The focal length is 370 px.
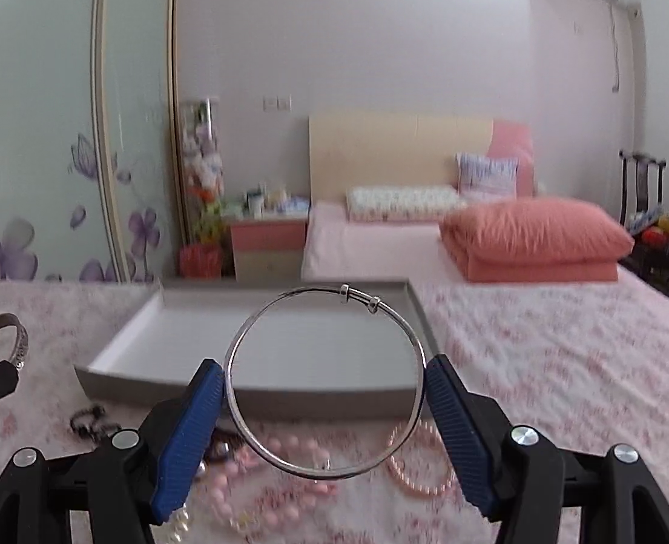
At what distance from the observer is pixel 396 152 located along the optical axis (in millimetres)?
2188

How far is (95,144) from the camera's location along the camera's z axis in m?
1.351

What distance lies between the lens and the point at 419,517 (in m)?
0.191

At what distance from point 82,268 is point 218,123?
128.2 cm

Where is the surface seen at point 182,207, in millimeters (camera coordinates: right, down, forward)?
(-1010, -429, 2323)

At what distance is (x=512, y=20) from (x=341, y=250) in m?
2.034

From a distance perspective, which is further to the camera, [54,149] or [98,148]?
[98,148]

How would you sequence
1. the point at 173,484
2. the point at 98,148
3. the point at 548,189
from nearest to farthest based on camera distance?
the point at 173,484 → the point at 98,148 → the point at 548,189

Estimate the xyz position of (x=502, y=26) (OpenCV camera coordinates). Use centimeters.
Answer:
(114.0, -164.2, 192.8)

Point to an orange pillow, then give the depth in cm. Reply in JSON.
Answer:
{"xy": [533, 232], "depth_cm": 114.2}

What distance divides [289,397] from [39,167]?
135.4 centimetres

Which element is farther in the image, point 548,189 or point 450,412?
point 548,189

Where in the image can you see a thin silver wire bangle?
(326, 471)

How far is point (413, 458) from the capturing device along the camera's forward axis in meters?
0.238

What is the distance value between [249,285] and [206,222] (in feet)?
6.105

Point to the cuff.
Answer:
(18, 344)

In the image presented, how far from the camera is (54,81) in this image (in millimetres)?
996

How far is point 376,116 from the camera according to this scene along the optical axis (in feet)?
6.964

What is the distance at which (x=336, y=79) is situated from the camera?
6.855ft

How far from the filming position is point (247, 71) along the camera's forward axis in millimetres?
2059
